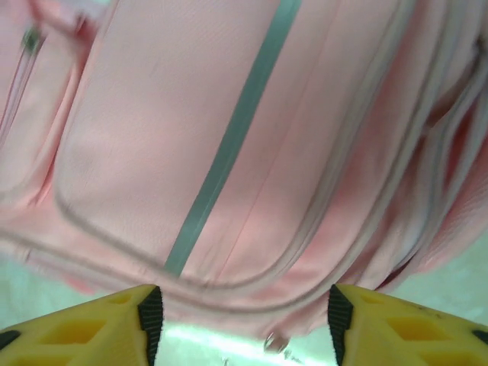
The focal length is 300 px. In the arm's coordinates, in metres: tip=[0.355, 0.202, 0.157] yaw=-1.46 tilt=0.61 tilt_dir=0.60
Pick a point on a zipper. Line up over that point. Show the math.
Zipper: pixel (33, 40)
Going straight down, the gripper lands at: (282, 266)
Gap right in the picture ≈ -0.143 m
Gap up in the picture ≈ 0.131 m
Picture right, in the arm's axes = (cos(yaw), sin(yaw)) = (cos(-1.46), sin(-1.46)) = (0.111, -0.994)
Picture up, in the arm's axes = (-sin(yaw), cos(yaw)) = (0.994, 0.111)
Move = gap right * picture right + gap up * picture up = -0.143 * (0.111, -0.994) + 0.131 * (0.994, 0.111) = (0.114, 0.157) m
New position = tip + move = (0.355, 0.202) + (0.114, 0.157) = (0.469, 0.359) m
Length of the move = sqrt(0.114^2 + 0.157^2) = 0.194 m
Lined up already (within 0.02 m)? 0.194 >= 0.02, so no
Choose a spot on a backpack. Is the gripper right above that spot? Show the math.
Backpack: pixel (248, 155)
Going straight down, the gripper lands at: (282, 266)
Gap right in the picture ≈ -0.015 m
Gap up in the picture ≈ 0.055 m
Picture right, in the arm's axes = (cos(yaw), sin(yaw)) = (cos(-1.46), sin(-1.46)) = (0.111, -0.994)
Picture up, in the arm's axes = (-sin(yaw), cos(yaw)) = (0.994, 0.111)
Move = gap right * picture right + gap up * picture up = -0.015 * (0.111, -0.994) + 0.055 * (0.994, 0.111) = (0.053, 0.021) m
New position = tip + move = (0.355, 0.202) + (0.053, 0.021) = (0.408, 0.223) m
Length of the move = sqrt(0.053^2 + 0.021^2) = 0.057 m
Lined up (within 0.02 m)? 0.057 >= 0.02, so no
